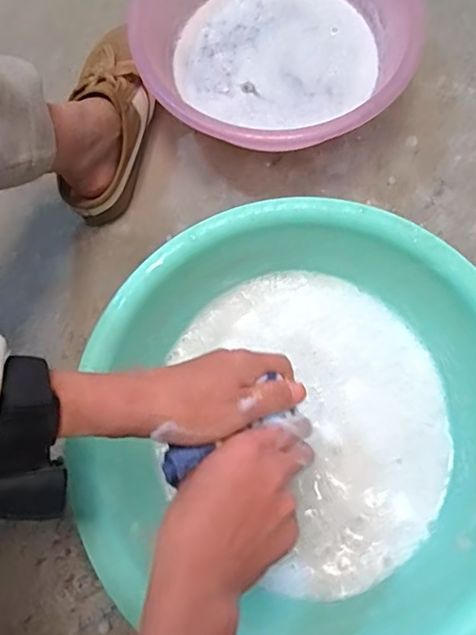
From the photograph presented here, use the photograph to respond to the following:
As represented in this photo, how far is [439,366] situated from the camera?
53.5 centimetres

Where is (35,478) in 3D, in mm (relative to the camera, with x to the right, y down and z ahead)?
(-114, 90, 331)

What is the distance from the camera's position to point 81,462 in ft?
1.441

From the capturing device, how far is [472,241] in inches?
23.57

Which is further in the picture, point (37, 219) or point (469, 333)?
point (37, 219)

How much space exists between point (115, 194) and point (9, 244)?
0.141 m

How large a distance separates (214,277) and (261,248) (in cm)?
5.2

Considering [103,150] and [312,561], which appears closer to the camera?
[312,561]

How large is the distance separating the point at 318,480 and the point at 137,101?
1.392 feet

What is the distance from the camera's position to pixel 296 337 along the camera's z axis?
1.795 feet

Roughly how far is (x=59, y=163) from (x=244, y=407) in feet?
1.058

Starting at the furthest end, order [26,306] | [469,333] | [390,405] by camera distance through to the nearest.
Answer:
[26,306] → [390,405] → [469,333]

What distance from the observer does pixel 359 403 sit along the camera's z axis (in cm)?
54.1

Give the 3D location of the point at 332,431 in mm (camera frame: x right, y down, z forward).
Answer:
(89, 105, 535)

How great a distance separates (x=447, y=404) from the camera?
53.6 centimetres

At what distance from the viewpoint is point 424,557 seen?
494 mm

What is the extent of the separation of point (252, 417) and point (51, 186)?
1.344ft

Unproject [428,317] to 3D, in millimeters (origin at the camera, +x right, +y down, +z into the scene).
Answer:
(179, -1, 521)

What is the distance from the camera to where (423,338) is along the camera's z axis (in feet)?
1.780

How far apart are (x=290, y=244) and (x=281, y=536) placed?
25.9 centimetres

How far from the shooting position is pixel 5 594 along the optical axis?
55.4 cm

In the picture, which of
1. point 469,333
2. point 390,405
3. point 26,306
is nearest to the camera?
point 469,333

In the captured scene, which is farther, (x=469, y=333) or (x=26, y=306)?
(x=26, y=306)
